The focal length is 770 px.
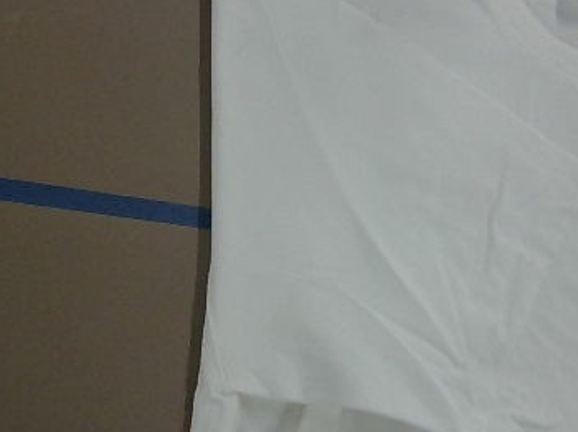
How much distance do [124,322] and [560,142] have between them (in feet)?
0.909

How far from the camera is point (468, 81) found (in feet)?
1.450

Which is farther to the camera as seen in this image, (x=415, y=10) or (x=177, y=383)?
(x=415, y=10)

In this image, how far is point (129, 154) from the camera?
34.7cm

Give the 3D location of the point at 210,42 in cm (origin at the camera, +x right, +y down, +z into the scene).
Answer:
(-3.9, -8.6, 37.8)

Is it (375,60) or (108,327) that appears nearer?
(108,327)

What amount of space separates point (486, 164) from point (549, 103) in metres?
0.064

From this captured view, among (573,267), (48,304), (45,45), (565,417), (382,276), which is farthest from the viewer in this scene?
(573,267)

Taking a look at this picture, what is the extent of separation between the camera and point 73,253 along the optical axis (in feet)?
1.067

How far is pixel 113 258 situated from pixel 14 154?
0.062 m

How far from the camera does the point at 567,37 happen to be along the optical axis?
1.585 feet

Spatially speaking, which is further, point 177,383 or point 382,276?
point 382,276

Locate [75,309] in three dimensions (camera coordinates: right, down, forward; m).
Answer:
(-0.091, 0.040, 0.320)

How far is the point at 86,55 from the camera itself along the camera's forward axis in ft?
1.144

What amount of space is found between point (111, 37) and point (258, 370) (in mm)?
169

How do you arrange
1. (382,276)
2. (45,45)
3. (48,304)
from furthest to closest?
(382,276) → (45,45) → (48,304)

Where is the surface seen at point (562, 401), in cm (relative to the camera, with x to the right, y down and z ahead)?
(14.2, 9.7, 41.6)

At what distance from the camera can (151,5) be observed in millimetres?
369

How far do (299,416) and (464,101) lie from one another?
19.9 cm

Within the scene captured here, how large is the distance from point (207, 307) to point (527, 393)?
0.585 ft

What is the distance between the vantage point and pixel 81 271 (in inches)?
12.81

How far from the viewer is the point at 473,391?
15.57 inches

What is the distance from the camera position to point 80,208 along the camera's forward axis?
13.05 inches
